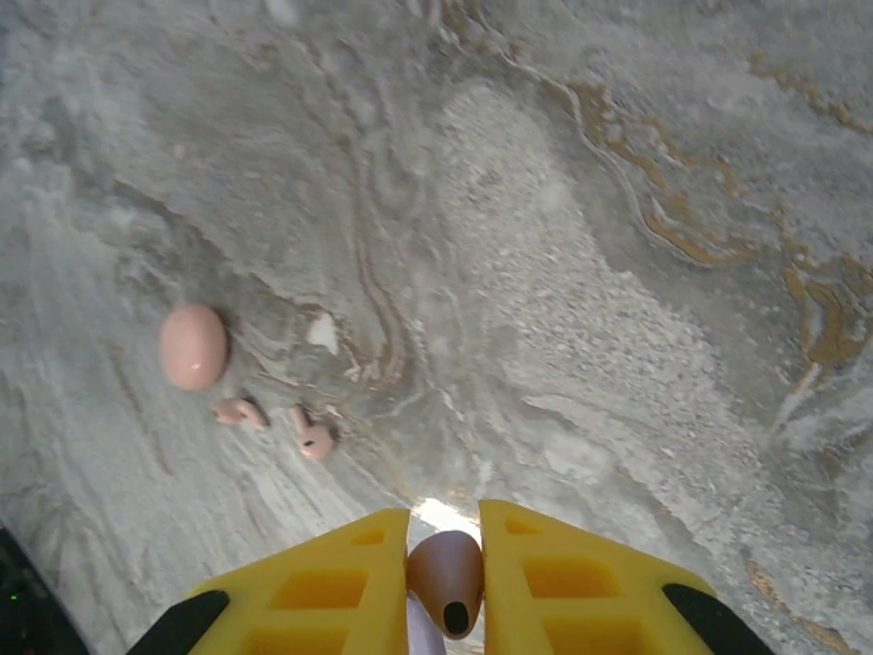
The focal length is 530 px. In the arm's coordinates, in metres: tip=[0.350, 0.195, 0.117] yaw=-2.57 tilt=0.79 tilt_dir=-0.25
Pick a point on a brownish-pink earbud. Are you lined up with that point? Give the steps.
Brownish-pink earbud: at (446, 580)
Going straight down, the gripper lands at: (444, 529)
Error right in the image: about 0.006 m
Error up in the image: about -0.006 m
Image right, in the arm's axes = (cos(yaw), sin(yaw)) = (cos(-2.57), sin(-2.57)) = (-0.841, -0.541)
Image up, in the arm's axes = (-sin(yaw), cos(yaw)) = (0.541, -0.841)
Move = error right * image right + error up * image up = 0.006 * (-0.841, -0.541) + (-0.006) * (0.541, -0.841) = (-0.008, 0.002) m
Target = tip + move = (0.350, 0.195) + (-0.008, 0.002) = (0.342, 0.197) m
Distance to move = sqrt((-0.008)^2 + 0.002^2) = 0.008 m
Lined up (within 0.02 m)? 0.008 < 0.02, so yes
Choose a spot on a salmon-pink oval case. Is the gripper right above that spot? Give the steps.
Salmon-pink oval case: at (193, 345)
Going straight down, the gripper lands at: (444, 529)
Error right in the image: about -0.219 m
Error up in the image: about 0.044 m
Image right, in the arm's axes = (cos(yaw), sin(yaw)) = (cos(-2.57), sin(-2.57)) = (-0.841, -0.541)
Image up, in the arm's axes = (-sin(yaw), cos(yaw)) = (0.541, -0.841)
Move = error right * image right + error up * image up = -0.219 * (-0.841, -0.541) + 0.044 * (0.541, -0.841) = (0.208, 0.081) m
Target = tip + move = (0.350, 0.195) + (0.208, 0.081) = (0.558, 0.276) m
Distance to move = sqrt(0.208^2 + 0.081^2) = 0.223 m
Lined up (within 0.02 m)? 0.223 >= 0.02, so no
